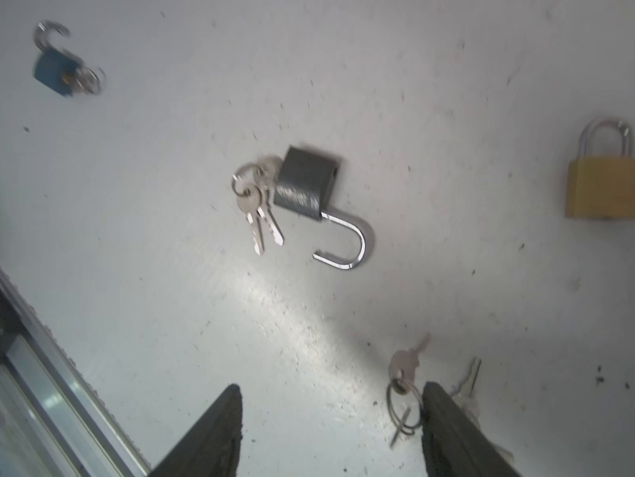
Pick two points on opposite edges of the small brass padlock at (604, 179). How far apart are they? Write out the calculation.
True size ≈ 4.5 cm
Edge pixels: (603, 219), (608, 118)
Apparent size = √((608 - 603)² + (219 - 118)²) = 101 px
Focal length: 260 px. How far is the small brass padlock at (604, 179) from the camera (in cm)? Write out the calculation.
Distance from the camera = focal length × true size / apparent size = 260 × 4.5 / 101 = 11.6 cm
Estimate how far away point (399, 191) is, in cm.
13.9
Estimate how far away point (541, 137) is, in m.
0.124
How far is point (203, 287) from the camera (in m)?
0.168
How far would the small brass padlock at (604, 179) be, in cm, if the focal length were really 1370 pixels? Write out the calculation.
Distance from the camera = focal length × true size / apparent size = 1370 × 4.5 / 101 = 61.0 cm
